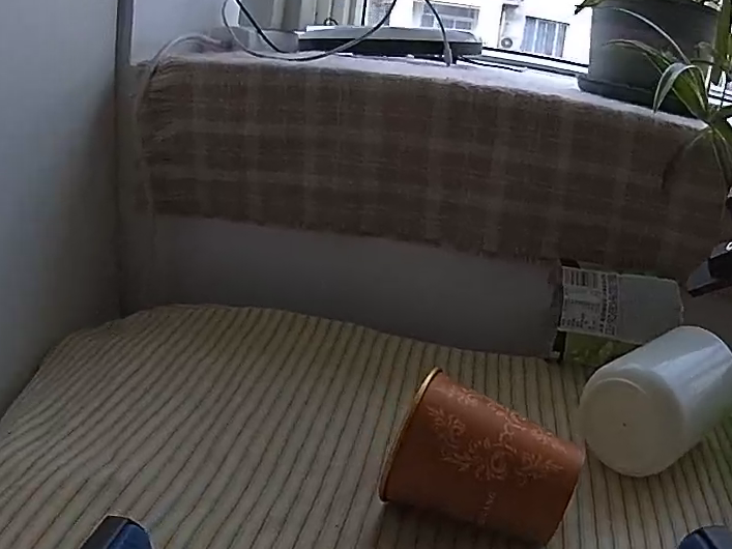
**Question:** check: width of the orange paper cup < 110 mm?
**Answer:** Yes

**Question:** the depth at the potted plant (mm)?
**Answer:** 490

**Question:** Estimate the real-world distance between the potted plant seen at (653, 24) and the orange paper cup seen at (480, 459). I need it in mm.
**Answer:** 444

**Question:** If you measured the orange paper cup with a tape, what would you get along its longest side (mm)?
**Answer:** 84

